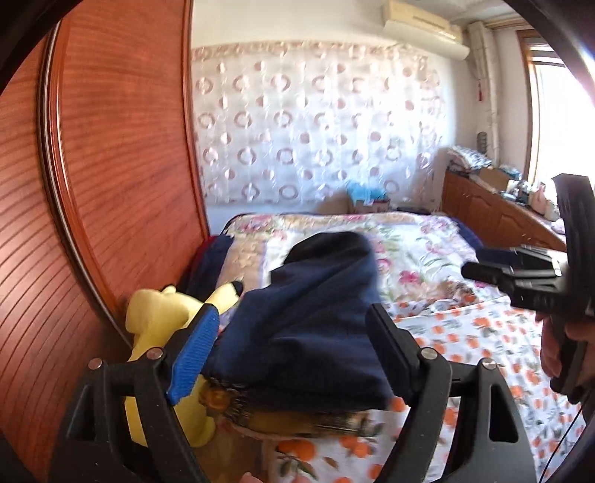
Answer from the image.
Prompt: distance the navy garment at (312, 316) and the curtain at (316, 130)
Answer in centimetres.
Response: About 173.0 cm apart.

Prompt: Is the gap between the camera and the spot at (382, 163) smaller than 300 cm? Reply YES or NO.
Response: YES.

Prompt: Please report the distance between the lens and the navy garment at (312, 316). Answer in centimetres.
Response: Somewhere near 21.2 cm.

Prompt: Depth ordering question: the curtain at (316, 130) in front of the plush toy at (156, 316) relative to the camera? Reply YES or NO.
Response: NO.

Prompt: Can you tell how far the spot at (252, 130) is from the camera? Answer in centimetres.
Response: Roughly 159.6 cm.

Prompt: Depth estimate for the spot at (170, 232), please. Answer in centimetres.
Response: Somewhere near 72.5 cm.

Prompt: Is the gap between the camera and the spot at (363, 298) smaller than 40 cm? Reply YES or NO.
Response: YES.

